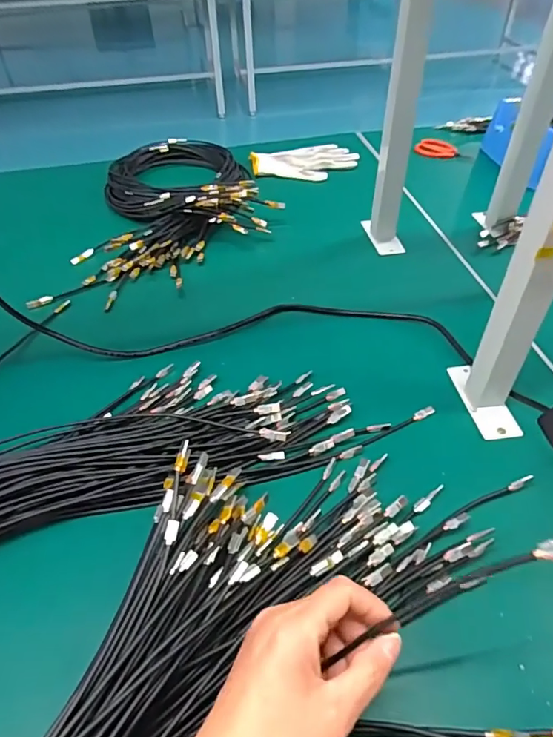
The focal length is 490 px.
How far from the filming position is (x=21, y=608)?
1.423 ft

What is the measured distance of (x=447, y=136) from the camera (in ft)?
3.508

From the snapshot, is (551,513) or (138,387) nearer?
(551,513)

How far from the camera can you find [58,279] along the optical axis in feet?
3.407

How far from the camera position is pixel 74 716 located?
0.275m

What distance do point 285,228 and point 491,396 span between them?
43.7cm

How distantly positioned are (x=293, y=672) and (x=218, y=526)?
153 millimetres

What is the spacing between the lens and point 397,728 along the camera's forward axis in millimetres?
303

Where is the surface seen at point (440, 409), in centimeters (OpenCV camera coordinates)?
(16.8, 4.2, 50.1)

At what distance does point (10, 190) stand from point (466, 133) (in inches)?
37.19

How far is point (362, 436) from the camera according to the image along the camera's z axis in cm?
48.0

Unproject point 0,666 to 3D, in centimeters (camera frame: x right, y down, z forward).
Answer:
(-22.9, 24.8, 40.7)

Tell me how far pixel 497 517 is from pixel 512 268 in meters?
0.204

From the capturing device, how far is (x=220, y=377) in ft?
1.783

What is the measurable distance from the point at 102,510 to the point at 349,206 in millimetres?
610

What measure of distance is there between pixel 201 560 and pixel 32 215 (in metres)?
0.885

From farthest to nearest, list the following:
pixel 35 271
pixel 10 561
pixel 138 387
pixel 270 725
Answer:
pixel 35 271
pixel 138 387
pixel 10 561
pixel 270 725

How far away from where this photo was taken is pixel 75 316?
2.048 ft

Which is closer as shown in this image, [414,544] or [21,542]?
[414,544]

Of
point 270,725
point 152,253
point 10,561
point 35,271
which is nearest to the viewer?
point 270,725

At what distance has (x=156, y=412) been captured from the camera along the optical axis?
50.6 cm

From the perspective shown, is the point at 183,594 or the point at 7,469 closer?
the point at 183,594

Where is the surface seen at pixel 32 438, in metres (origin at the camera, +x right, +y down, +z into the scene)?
(-0.241, 0.069, 0.483)
